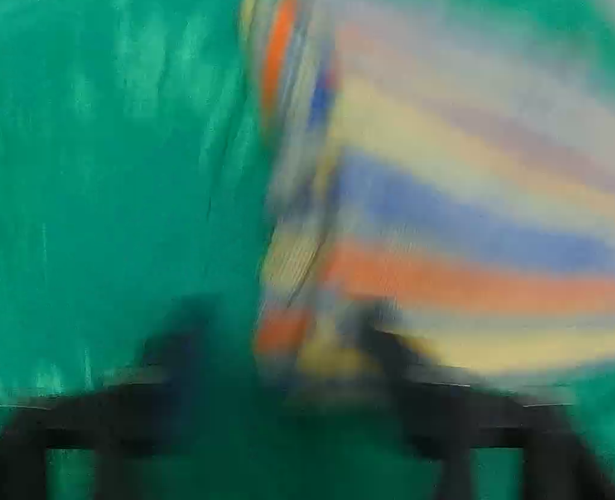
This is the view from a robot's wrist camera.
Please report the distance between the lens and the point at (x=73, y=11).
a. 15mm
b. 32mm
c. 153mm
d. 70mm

c

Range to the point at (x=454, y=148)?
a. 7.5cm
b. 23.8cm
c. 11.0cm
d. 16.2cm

d

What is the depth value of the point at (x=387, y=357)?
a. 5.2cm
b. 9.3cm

b

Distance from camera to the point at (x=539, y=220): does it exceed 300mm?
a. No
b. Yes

a

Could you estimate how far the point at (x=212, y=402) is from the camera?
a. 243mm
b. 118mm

b

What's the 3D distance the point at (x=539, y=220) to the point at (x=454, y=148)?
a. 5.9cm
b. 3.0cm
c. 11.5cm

a

